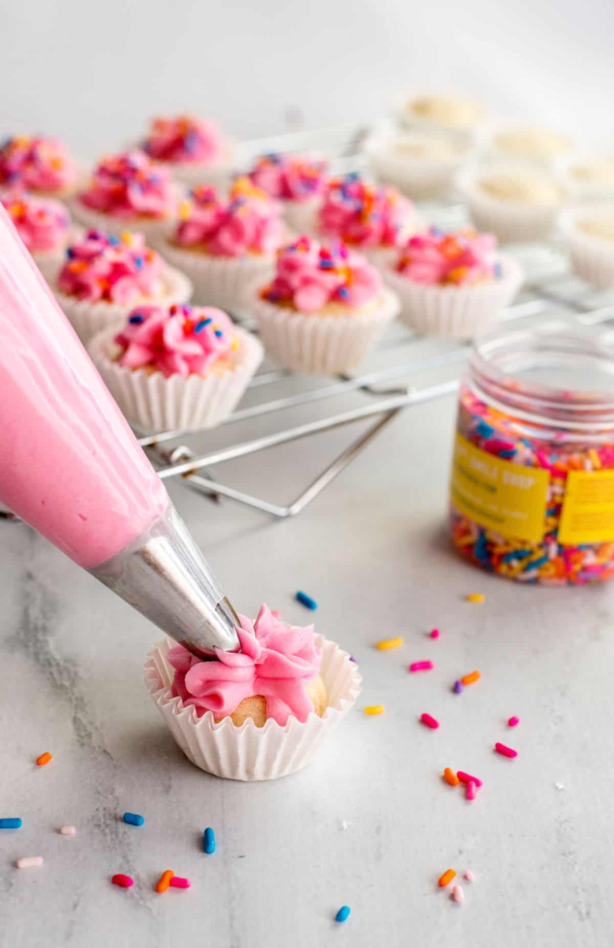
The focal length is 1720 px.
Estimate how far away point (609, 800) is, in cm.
37.2
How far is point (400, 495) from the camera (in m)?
0.489
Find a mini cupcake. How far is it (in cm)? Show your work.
Position in the image: (253, 698)
Endpoints: (158, 710), (359, 684)
Apparent size = √((359 - 158)² + (710 - 684)²) = 203 px
Physical size ≈ 4.3 cm
Depth = focal length · physical size / apparent size = 1720 · 4.3 / 203 = 36.4 cm
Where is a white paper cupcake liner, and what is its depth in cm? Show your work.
Position in the image: (247, 737)
Endpoints: (168, 726), (346, 713)
Apparent size = √((346 - 168)² + (726 - 713)²) = 178 px
Physical size ≈ 3.8 cm
Depth = focal length · physical size / apparent size = 1720 · 3.8 / 178 = 36.7 cm
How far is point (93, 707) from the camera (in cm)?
39.0
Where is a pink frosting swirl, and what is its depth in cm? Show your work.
Position in the image: (252, 670)
Endpoints: (172, 685), (320, 657)
Apparent size = √((320 - 172)² + (685 - 657)²) = 151 px
Physical size ≈ 3.2 cm
Depth = focal length · physical size / apparent size = 1720 · 3.2 / 151 = 36.5 cm
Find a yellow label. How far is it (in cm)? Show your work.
Position in the image: (499, 492)
Endpoints: (454, 460), (543, 524)
Apparent size = √((543 - 454)² + (524 - 460)²) = 110 px
Physical size ≈ 2.8 cm
Depth = focal length · physical size / apparent size = 1720 · 2.8 / 110 = 43.8 cm
